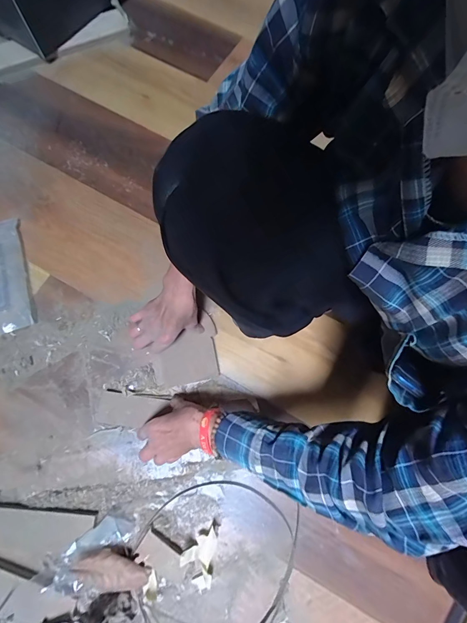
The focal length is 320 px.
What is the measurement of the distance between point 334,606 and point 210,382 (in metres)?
0.39

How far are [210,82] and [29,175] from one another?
1.599 feet

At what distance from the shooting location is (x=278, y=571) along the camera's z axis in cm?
54.7

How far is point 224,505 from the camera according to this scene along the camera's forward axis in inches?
22.08

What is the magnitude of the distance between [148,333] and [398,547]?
0.40 m

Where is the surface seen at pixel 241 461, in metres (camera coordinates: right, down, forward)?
(0.009, 0.181, 0.411)

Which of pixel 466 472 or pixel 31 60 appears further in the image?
pixel 31 60

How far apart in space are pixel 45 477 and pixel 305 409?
0.45 m

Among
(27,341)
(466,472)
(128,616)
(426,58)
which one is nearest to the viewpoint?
(426,58)

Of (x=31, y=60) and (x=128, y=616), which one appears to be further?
(x=31, y=60)

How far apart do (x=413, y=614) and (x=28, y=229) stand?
3.131 feet

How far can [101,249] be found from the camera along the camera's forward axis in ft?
2.07

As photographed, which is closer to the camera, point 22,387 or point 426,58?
point 426,58

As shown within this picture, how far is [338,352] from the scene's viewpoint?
61.7 cm

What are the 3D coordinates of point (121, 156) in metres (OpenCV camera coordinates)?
(-0.254, -0.355, 0.685)

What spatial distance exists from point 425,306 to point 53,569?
0.65m

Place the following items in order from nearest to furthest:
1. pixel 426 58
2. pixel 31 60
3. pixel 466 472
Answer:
1. pixel 426 58
2. pixel 466 472
3. pixel 31 60

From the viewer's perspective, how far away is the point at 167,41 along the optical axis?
788 millimetres

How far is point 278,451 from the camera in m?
0.38

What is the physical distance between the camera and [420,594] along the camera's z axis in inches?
21.29

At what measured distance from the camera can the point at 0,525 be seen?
527 mm

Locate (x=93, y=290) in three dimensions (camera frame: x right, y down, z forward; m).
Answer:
(-0.273, -0.046, 0.617)

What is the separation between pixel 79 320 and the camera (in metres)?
0.61
